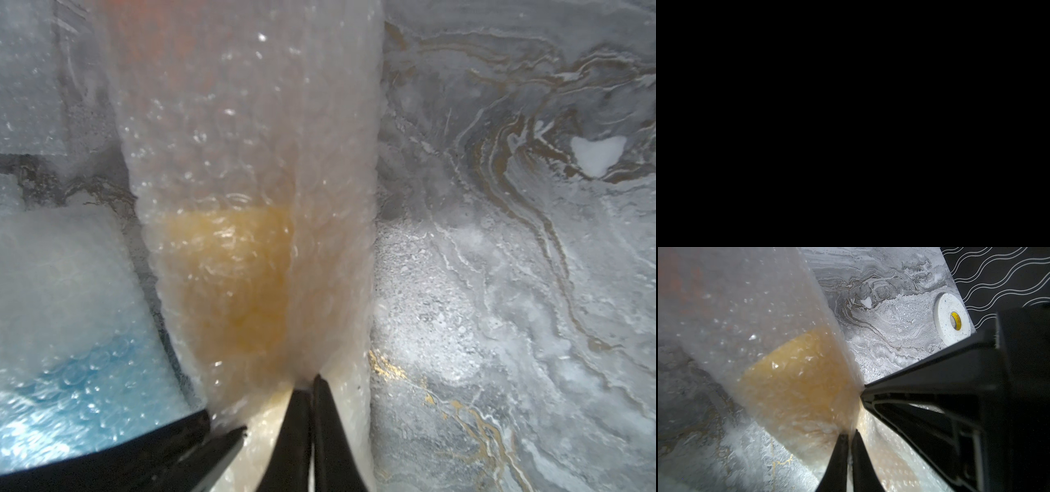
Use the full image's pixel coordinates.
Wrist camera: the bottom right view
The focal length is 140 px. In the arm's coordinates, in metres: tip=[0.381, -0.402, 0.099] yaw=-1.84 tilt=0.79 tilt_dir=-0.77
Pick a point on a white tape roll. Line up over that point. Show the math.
White tape roll: pixel (952, 316)
Spot straight below the gripper: (822, 421)
Gap right in the picture ≈ 0.294 m
Gap up in the picture ≈ 0.196 m
Picture right, in the arm's axes = (cos(yaw), sin(yaw)) = (cos(-1.84), sin(-1.84)) = (-0.266, -0.964)
Picture up, in the arm's axes = (-sin(yaw), cos(yaw)) = (0.964, -0.266)
Move = gap right · picture right + gap up · picture up = 0.294 · (-0.266, -0.964) + 0.196 · (0.964, -0.266) = (0.111, -0.336) m
Target = tip + move = (0.381, -0.402) + (0.111, -0.336) = (0.492, -0.738) m
Length of the move = √(0.111² + (-0.336)²) = 0.354 m
Lined up before the move (within 0.02 m)? 0.354 ≥ 0.02, so no
